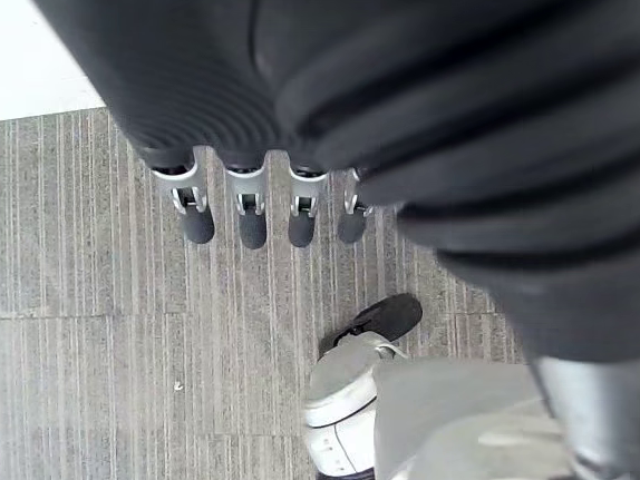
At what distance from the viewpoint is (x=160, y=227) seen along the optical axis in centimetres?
55.7

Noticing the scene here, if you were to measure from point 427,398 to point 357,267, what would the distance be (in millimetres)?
358

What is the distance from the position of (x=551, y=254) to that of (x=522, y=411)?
0.319 ft

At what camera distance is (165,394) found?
1.790 feet

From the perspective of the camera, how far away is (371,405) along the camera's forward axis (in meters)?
0.273

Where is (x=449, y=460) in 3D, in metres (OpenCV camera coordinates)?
(0.050, 0.085, 0.127)

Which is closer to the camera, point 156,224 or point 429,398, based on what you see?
point 429,398

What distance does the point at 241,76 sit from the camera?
0.065 m

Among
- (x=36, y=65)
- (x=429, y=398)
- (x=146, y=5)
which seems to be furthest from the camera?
(x=36, y=65)

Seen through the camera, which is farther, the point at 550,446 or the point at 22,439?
the point at 22,439

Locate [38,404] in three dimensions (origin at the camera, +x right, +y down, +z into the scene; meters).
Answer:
(-0.473, 0.277, 0.557)

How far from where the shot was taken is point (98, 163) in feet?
1.865

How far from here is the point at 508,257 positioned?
7.6 centimetres

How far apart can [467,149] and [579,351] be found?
0.194 ft

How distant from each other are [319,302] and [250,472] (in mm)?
297

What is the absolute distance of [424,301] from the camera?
53.0 centimetres

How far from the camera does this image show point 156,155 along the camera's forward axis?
0.328ft

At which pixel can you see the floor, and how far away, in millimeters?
(86, 339), 556 millimeters
